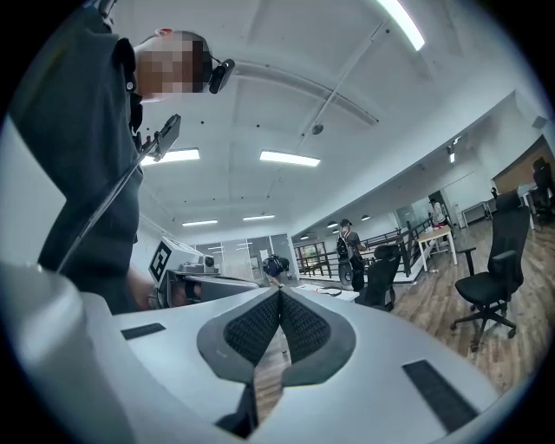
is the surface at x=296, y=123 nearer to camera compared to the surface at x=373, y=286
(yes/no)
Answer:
no
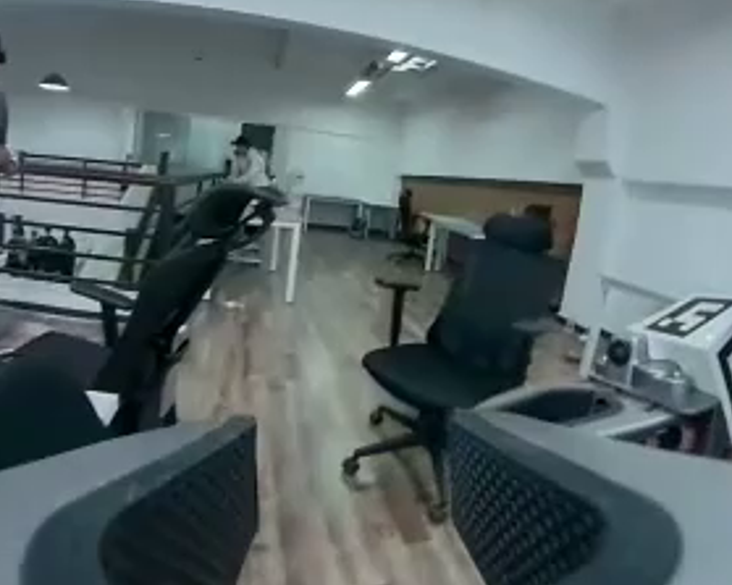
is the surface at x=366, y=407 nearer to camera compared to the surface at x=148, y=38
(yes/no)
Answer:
yes
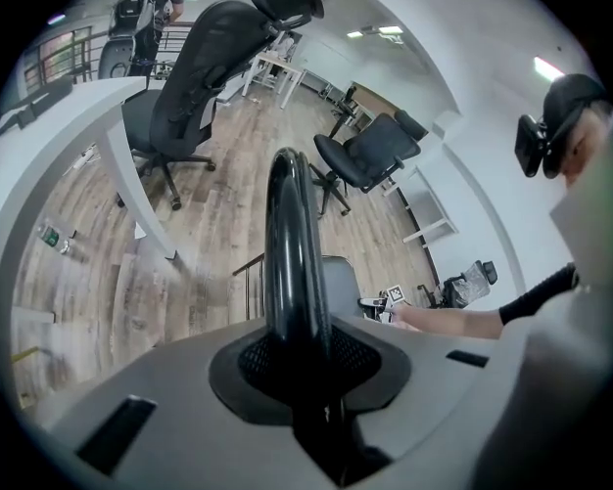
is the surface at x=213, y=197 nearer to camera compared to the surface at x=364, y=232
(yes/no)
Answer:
yes
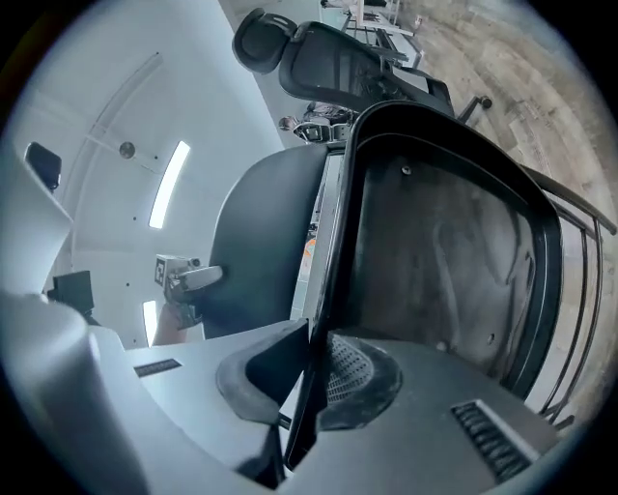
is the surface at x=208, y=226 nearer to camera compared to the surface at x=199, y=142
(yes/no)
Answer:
no
